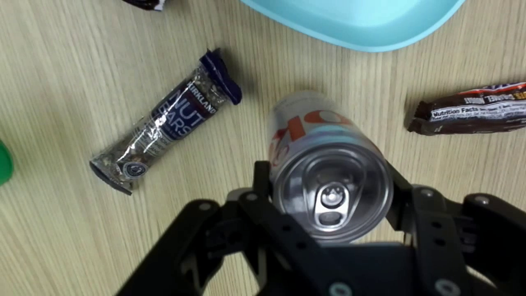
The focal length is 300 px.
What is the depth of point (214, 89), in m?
0.232
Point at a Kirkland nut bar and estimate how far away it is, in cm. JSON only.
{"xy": [164, 123], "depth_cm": 24.1}
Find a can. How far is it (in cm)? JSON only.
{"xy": [316, 131], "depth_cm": 14.3}
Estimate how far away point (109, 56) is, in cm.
24.0
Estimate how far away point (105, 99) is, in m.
0.253
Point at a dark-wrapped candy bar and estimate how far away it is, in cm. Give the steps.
Pixel: (477, 110)
Edge pixels: (465, 90), (469, 133)
Size in the image = sqrt((469 - 465)**2 + (133 - 90)**2) = 43 px
Physical size ~ 3.4 cm
Distance from the camera = focal length * physical size / size in the image = 300 * 3.4 / 43 = 23.7 cm
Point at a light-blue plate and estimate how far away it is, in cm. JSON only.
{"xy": [369, 45], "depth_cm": 21.2}
